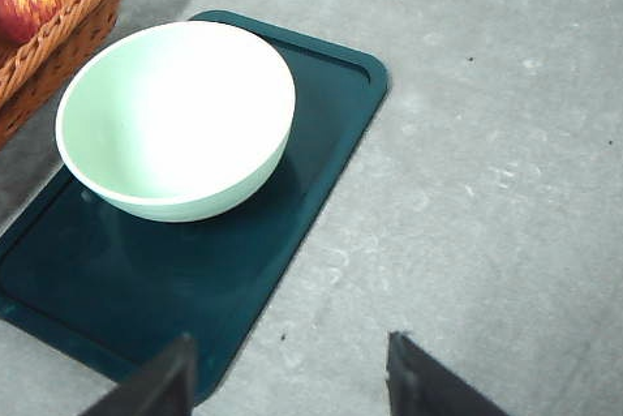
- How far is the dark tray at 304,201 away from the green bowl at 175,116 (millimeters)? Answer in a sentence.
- Taking depth into account, the dark tray at 304,201 and the green bowl at 175,116 are 102 millimeters apart.
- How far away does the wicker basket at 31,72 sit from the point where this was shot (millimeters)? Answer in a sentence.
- The wicker basket at 31,72 appears at a camera distance of 362 millimeters.
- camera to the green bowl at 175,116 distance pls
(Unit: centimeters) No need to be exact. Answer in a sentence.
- The camera sees the green bowl at 175,116 at a depth of 38 centimeters.
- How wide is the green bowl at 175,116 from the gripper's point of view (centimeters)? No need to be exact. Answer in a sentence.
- The green bowl at 175,116 has a width of 13 centimeters.
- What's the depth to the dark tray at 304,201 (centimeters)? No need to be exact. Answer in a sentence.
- Relative to the camera, the dark tray at 304,201 sits at a depth of 36 centimeters.
